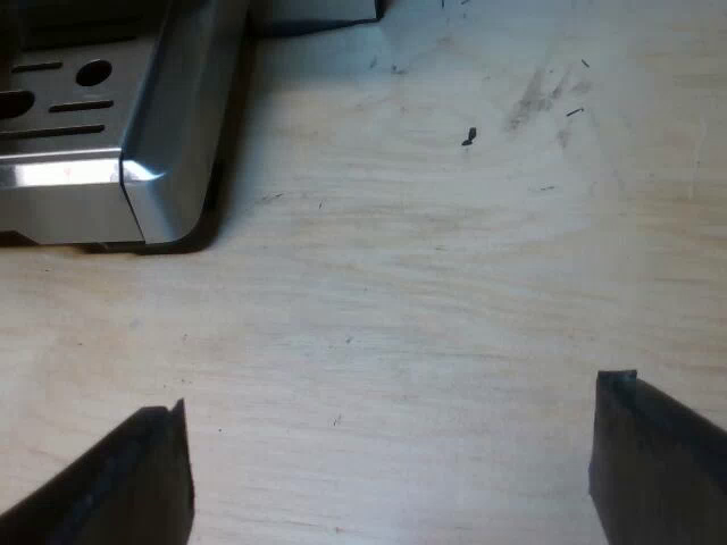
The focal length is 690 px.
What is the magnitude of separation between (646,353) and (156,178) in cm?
22.6

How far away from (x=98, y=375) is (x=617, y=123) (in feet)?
0.926

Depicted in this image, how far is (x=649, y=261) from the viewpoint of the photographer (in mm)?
312

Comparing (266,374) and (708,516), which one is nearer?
(708,516)

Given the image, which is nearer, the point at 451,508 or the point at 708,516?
the point at 708,516

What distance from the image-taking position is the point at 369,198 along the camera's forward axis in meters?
0.354

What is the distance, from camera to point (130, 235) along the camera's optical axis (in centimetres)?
33.9

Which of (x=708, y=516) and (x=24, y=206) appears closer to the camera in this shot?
(x=708, y=516)

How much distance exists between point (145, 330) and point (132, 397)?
0.034 meters

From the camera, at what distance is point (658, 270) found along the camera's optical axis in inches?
12.14

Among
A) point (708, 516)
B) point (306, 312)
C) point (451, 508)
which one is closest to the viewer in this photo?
point (708, 516)

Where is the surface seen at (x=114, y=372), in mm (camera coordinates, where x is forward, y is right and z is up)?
(321, -119, -41)

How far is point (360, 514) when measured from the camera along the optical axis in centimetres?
27.0

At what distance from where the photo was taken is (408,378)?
29.8 centimetres

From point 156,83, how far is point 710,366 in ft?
0.921

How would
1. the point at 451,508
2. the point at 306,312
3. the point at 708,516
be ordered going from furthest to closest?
1. the point at 306,312
2. the point at 451,508
3. the point at 708,516

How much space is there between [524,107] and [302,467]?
220mm

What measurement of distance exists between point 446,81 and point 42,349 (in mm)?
253

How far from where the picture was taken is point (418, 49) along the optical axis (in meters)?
0.408

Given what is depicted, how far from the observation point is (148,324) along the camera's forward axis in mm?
333

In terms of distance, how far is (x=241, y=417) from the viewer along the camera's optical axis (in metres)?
0.300

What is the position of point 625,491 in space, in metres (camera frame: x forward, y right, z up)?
(0.098, 0.035, -0.029)

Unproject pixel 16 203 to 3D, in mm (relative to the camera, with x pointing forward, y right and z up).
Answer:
(333, -170, 39)
